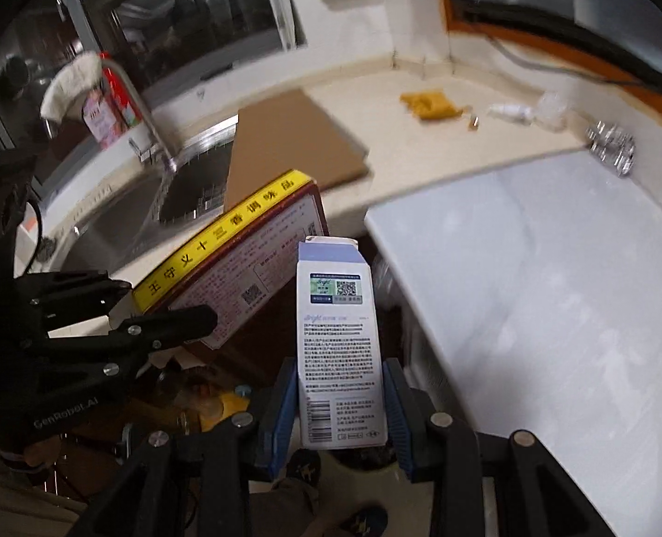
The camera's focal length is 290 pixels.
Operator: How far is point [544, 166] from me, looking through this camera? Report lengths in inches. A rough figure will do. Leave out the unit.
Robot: 10
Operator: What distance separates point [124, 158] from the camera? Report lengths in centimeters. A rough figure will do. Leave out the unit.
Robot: 59
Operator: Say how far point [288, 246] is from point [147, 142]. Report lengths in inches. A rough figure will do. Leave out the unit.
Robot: 24
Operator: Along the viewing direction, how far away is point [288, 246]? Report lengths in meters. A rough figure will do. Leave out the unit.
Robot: 0.16
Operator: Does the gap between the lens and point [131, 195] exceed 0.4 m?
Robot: Yes
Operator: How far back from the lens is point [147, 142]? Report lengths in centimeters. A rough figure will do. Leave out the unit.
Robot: 51
